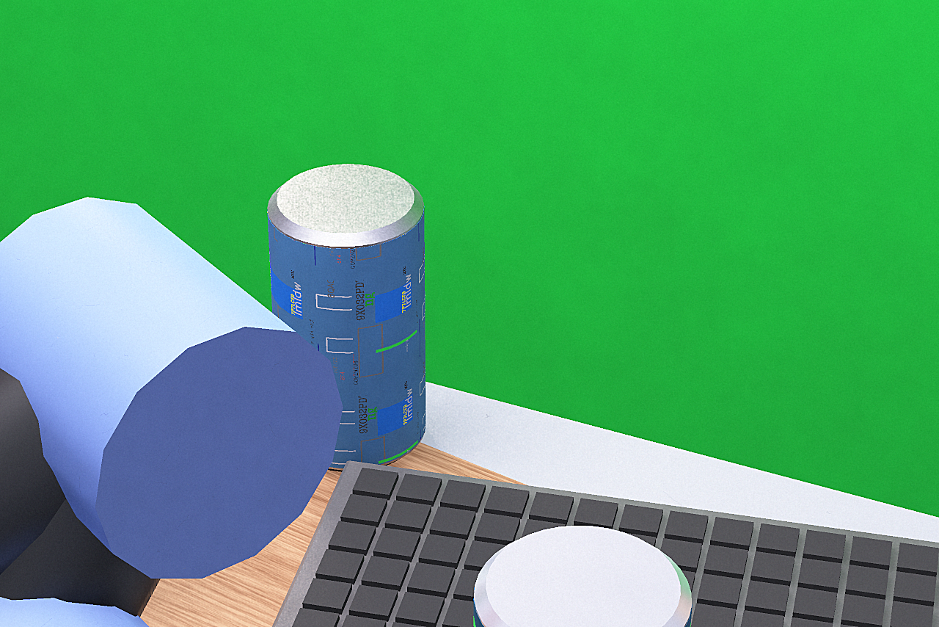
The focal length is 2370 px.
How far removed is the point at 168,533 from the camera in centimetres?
62.9

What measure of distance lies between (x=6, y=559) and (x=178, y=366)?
7.8 cm

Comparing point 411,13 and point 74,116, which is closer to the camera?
point 411,13

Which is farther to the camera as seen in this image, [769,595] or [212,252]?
[212,252]

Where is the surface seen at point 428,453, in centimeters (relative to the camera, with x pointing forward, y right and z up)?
(105.1, -1.8, -6.2)

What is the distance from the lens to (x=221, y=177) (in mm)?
1466

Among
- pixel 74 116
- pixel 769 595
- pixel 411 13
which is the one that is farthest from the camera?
pixel 74 116

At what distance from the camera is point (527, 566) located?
0.811 m

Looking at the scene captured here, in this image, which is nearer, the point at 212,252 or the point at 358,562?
the point at 358,562

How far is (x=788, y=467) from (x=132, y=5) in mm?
479

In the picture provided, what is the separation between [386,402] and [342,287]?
0.064 m

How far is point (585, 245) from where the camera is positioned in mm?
1375

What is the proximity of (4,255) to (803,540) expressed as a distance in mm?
434

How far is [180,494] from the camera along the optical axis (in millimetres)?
625

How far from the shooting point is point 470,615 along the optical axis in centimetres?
93.2

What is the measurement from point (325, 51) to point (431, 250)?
13.7cm

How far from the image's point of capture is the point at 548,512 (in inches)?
38.89

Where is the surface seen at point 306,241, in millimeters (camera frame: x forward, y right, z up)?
(975, -67, 30)

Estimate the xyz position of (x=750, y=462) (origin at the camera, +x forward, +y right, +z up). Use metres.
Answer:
(1.403, 0.166, -0.088)

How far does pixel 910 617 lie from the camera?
933mm

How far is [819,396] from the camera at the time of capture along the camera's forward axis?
1358mm

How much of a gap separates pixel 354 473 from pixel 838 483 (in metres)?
0.455

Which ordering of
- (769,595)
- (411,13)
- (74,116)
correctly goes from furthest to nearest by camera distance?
(74,116) > (411,13) > (769,595)
